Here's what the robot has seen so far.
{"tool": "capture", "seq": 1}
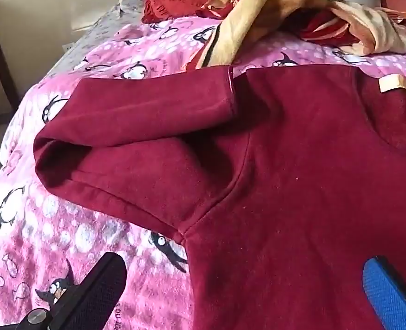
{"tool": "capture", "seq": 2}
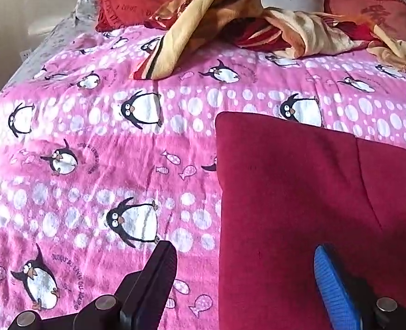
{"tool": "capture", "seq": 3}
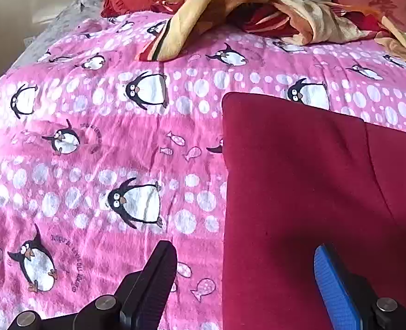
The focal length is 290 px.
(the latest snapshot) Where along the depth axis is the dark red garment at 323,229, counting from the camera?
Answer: Approx. 17.1cm.
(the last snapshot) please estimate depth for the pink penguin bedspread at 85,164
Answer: Approx. 27.4cm.
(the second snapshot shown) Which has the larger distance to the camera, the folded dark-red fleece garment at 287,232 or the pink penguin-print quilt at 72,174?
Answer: The pink penguin-print quilt.
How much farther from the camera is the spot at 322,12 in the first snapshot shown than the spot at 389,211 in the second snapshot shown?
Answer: 14.5cm.
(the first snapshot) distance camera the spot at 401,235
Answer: Approx. 18.3cm.
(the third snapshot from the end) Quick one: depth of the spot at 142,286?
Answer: Approx. 19.5cm.
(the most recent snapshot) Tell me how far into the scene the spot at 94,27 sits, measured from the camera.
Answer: Approx. 58.6cm.
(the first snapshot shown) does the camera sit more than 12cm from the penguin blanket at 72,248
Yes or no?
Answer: Yes.
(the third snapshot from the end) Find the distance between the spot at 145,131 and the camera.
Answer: Approx. 24.5cm.
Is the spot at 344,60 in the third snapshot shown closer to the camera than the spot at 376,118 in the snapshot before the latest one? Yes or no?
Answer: No.
